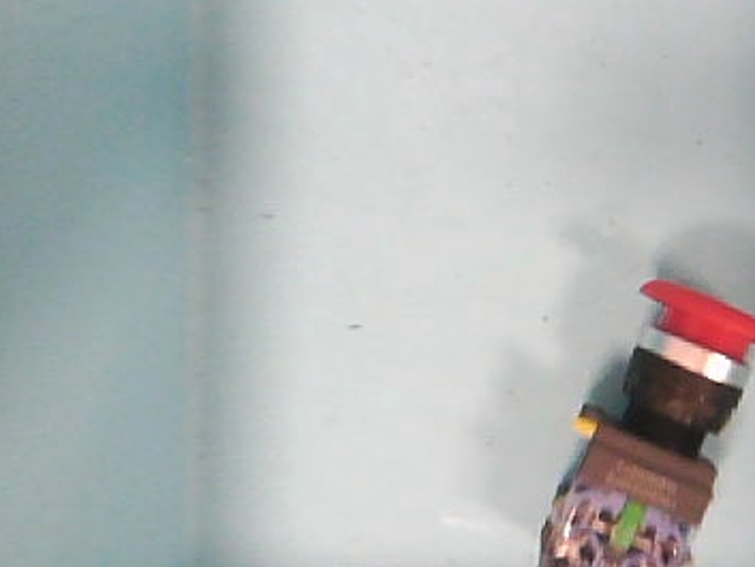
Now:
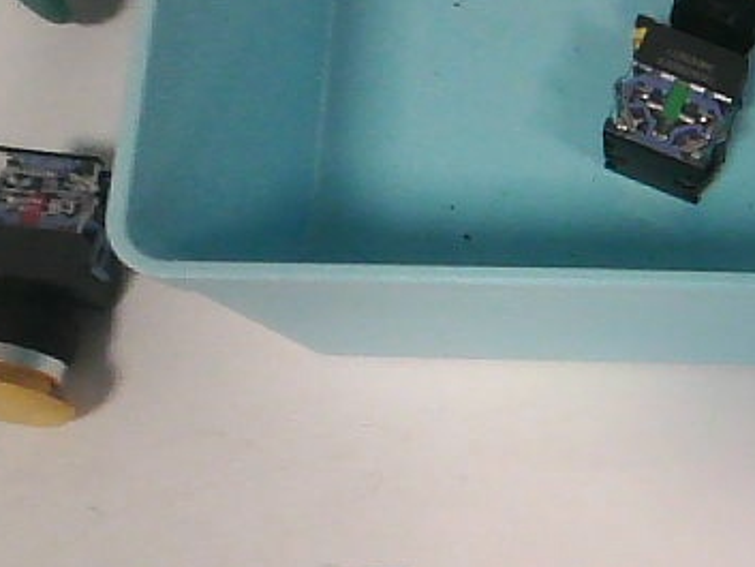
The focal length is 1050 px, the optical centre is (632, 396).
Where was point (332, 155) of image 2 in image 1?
[209, 530]
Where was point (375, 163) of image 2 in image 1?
[263, 540]
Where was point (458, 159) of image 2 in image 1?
[365, 533]
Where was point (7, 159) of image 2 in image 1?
out of view
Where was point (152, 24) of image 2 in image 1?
out of view
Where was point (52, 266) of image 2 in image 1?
out of view
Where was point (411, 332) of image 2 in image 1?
out of view
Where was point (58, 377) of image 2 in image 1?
out of view
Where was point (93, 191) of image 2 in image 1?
out of view
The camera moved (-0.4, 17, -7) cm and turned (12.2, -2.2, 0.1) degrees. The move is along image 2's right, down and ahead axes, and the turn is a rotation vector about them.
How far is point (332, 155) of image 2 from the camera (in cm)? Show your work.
In image 1: (209, 530)
Lens distortion: small
Corrected for the turn = (209, 530) rotated by (-12.2, 2.2, -0.1) degrees = (235, 764)
Shift in y = 764 − 155 = 609 px
Pixels from centre = 764 − 396 = 368 px
Depth = (focal length × move down − pixels from centre × move ahead) / shift = (1050 × 17 − 368 × (-7)) / 609 = (17850 − (-2576)) / 609 = 20426 / 609 = 33.5 cm
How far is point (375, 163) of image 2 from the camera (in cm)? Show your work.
In image 1: (263, 540)
Lens distortion: small
Corrected for the turn = (263, 540) rotated by (-12.2, 2.2, -0.1) degrees = (290, 775)
Shift in y = 775 − 163 = 612 px
Pixels from centre = 775 − 396 = 379 px
Depth = (focal length × move down − pixels from centre × move ahead) / shift = (1050 × 17 − 379 × (-7)) / 612 = (17850 − (-2653)) / 612 = 20503 / 612 = 33.5 cm
